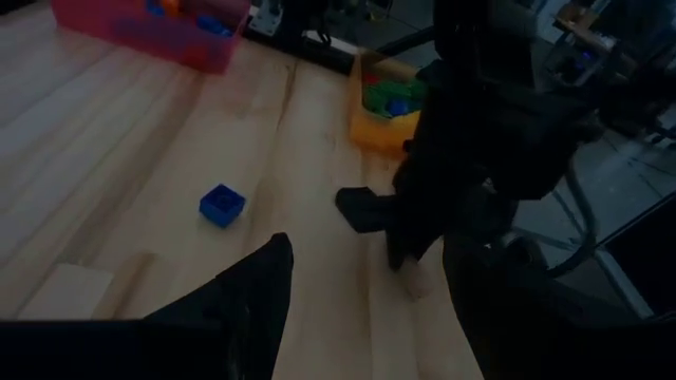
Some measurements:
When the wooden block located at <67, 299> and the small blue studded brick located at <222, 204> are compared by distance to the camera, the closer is the wooden block.
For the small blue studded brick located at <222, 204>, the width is 0.037 metres.
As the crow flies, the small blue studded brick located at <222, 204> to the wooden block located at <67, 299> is 0.144 metres.
